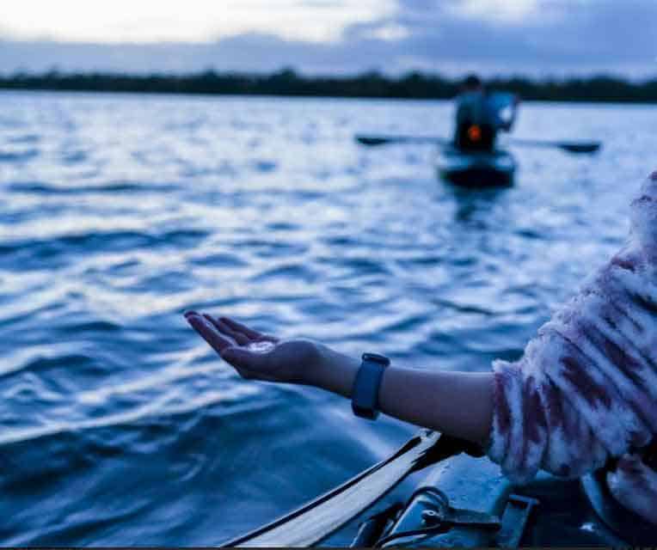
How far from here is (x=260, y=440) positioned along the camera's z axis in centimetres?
416

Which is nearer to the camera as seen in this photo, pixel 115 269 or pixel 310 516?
pixel 310 516

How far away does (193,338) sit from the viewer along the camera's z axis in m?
5.69

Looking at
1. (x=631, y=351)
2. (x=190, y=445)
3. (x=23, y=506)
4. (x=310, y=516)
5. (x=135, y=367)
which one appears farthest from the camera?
(x=135, y=367)

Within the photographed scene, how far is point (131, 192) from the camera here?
13.4 meters

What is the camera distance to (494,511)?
219cm

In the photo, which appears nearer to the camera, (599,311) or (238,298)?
(599,311)

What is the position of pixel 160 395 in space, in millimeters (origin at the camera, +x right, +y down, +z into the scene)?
(-977, 702, 4625)

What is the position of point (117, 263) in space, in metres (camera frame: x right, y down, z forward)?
(-2.14, -0.12, 8.07)

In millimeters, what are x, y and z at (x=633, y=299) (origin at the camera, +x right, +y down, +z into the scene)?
(593, 48, 1548)

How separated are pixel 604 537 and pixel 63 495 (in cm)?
242

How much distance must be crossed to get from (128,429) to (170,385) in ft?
2.22

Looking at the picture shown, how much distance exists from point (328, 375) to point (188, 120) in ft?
141

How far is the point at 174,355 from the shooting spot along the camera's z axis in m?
5.33

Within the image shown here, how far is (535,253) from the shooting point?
988cm

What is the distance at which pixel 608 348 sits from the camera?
1.56 m

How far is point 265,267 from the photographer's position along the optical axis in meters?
8.27

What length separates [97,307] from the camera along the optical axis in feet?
20.9

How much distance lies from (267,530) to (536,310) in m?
5.50

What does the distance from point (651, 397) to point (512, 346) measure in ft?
14.6

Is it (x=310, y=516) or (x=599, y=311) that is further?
(x=310, y=516)

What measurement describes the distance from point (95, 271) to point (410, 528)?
6.14 m

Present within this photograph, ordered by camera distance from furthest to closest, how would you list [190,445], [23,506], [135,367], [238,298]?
[238,298], [135,367], [190,445], [23,506]
